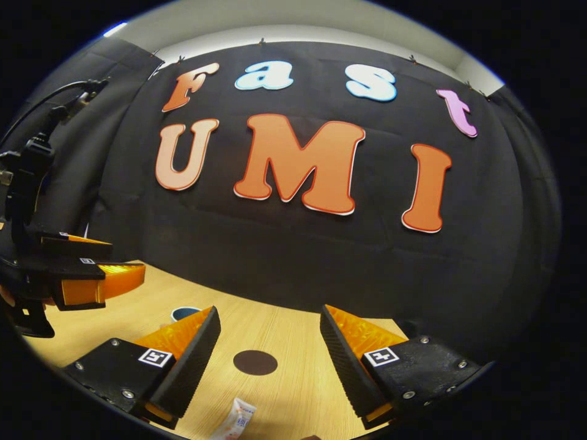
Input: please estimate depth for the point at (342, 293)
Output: About 21.7 in.
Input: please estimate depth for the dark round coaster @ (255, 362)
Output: About 11.0 in.
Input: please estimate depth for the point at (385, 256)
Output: About 20.5 in.
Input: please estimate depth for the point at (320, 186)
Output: About 20.6 in.
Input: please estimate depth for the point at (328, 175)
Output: About 20.4 in.
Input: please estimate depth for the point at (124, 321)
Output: About 10.0 in.
